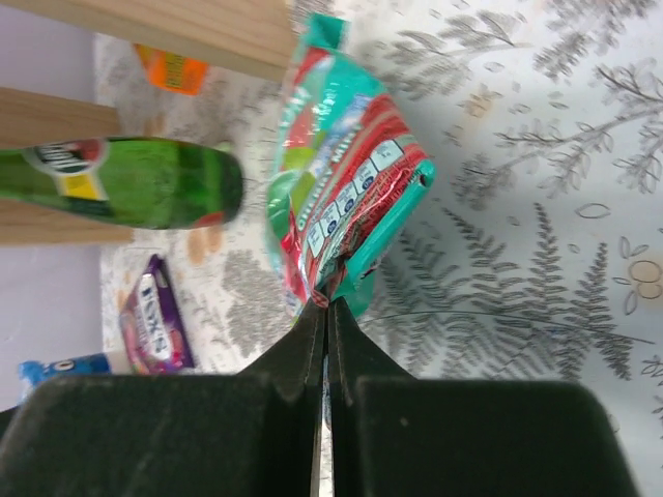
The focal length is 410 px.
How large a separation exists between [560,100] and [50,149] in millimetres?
280

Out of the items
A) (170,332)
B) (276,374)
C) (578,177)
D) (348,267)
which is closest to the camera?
(276,374)

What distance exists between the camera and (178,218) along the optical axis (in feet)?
0.984

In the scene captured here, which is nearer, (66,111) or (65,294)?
(66,111)

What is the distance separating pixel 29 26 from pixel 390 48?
681 mm

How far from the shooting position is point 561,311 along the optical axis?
0.159 meters

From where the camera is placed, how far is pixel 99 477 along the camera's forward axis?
1.14 inches

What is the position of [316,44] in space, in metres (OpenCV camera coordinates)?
(-0.007, -0.097, 0.188)

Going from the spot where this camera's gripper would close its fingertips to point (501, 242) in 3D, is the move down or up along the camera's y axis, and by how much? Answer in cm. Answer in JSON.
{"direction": "up", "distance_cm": 2.4}

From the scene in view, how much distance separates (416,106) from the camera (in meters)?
0.203

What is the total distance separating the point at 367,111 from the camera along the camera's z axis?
0.145 meters

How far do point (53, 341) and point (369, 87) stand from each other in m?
0.740

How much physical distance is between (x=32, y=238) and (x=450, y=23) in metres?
0.501

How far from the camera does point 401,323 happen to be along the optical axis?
0.217m

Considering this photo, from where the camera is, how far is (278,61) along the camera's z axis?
253mm

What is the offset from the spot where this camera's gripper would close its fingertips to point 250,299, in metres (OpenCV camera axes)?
(-0.065, 0.019, 0.181)

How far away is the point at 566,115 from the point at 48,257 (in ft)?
2.472

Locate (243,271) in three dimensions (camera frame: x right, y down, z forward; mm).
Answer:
(-72, 15, 335)

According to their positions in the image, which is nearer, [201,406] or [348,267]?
[201,406]

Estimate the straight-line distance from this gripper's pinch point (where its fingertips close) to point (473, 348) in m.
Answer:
0.081

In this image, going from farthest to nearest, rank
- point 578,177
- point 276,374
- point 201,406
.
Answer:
point 578,177
point 276,374
point 201,406

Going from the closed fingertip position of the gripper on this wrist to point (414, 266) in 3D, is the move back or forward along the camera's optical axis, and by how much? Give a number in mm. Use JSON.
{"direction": "forward", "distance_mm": 60}

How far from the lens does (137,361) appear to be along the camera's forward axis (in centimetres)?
46.2

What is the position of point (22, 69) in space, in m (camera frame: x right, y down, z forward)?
(-0.471, -0.279, 0.612)

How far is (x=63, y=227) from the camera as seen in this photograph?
493 mm

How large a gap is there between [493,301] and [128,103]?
1.748ft

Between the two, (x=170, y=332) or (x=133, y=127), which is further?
(x=133, y=127)
